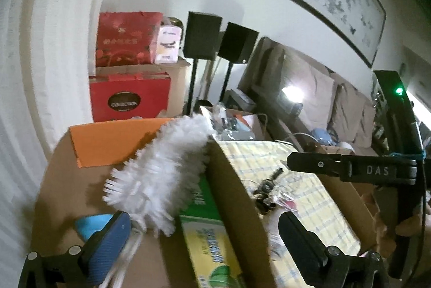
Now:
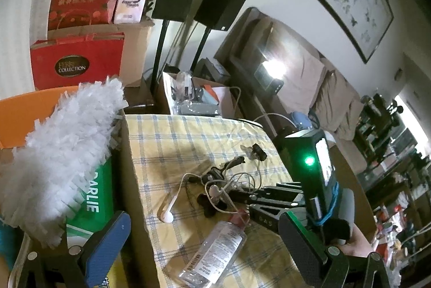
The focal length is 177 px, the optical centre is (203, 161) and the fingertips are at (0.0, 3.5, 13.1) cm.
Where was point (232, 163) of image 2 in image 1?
[276, 173]
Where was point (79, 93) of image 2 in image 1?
[180, 123]
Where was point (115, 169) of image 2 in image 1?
[208, 177]
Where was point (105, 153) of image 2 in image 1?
[202, 167]
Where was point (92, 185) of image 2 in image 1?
[196, 188]
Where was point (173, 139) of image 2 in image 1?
[233, 158]
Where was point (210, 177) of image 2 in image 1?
[267, 186]
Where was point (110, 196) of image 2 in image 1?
[210, 194]
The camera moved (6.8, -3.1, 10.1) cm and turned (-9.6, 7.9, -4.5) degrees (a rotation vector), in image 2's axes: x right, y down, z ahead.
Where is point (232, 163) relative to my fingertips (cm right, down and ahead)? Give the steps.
Same point in image 1: (276, 173)
Lens distortion: too large to triangulate
Estimated depth: about 30.9 cm
Right of the camera = (x - centre x) * depth / focal length = (232 - 203) * 30.9 / 177 = 5.1 cm
Down from the camera = (y - centre y) * depth / focal length = (163 - 161) * 30.9 / 177 = 0.3 cm
Offset = (right, down, depth) - fingertips = (5.1, 0.3, 30.9) - (0.0, 3.5, 13.1) = (5.1, -3.2, 17.8) cm
If I closed now, would that point be between the fingertips? no
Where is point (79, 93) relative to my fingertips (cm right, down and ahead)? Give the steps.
Same point in image 1: (180, 123)
Lens distortion: too large to triangulate
Estimated depth: about 14.4 cm
Right of the camera: about -13.2 cm
Down from the camera: about -7.2 cm
Offset = (right, down, depth) - fingertips = (-13.2, -7.2, 14.4) - (0.0, 3.5, 13.1) = (-13.2, -10.7, 1.3) cm
If I closed now, would that point be between the fingertips? no
